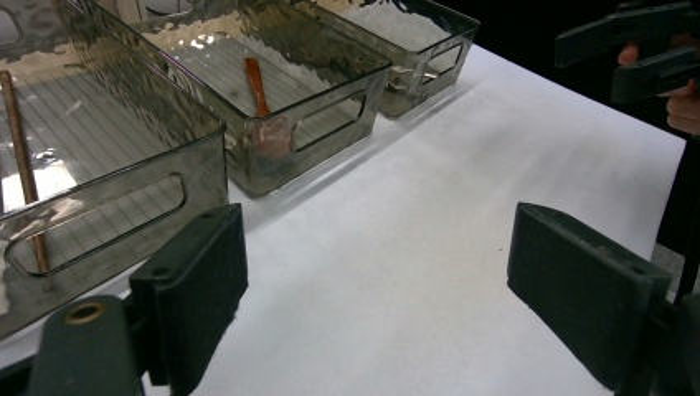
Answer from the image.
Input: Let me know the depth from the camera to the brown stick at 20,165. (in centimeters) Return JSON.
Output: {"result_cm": 25.5}
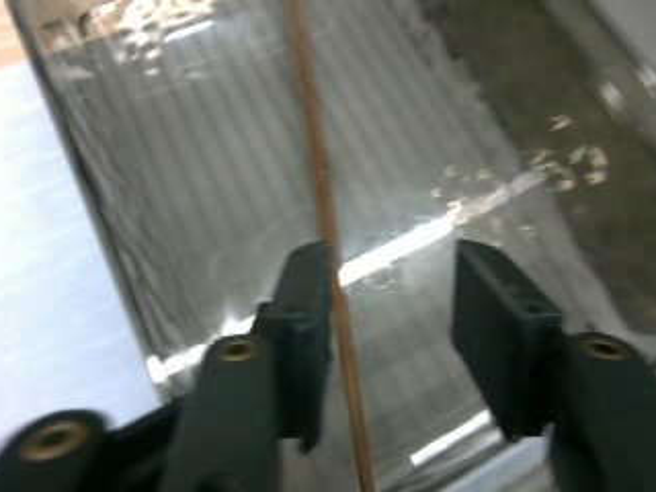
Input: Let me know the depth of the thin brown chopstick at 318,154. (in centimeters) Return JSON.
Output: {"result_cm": 20.5}
